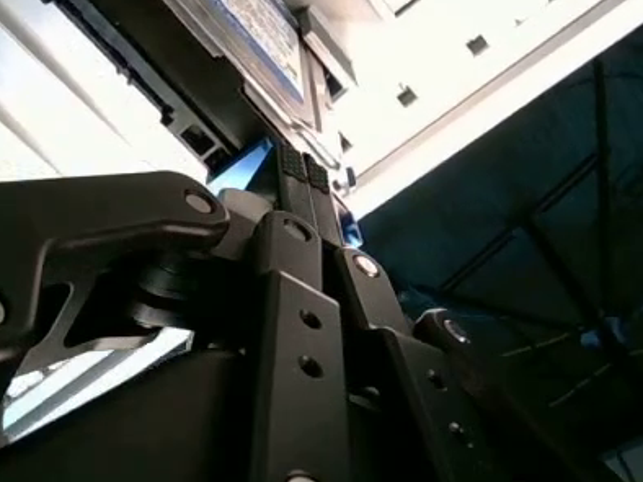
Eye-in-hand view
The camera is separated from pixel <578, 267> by 139.6 centimetres.
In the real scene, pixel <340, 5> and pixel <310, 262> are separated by 20.5 centimetres, point to point.
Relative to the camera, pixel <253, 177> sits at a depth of 16.3 centimetres.
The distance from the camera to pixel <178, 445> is 7.2 centimetres.
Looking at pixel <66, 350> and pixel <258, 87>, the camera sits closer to pixel <66, 350>.
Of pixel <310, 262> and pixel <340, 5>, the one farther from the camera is pixel <340, 5>.
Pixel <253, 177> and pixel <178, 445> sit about 10.0 centimetres from each other.
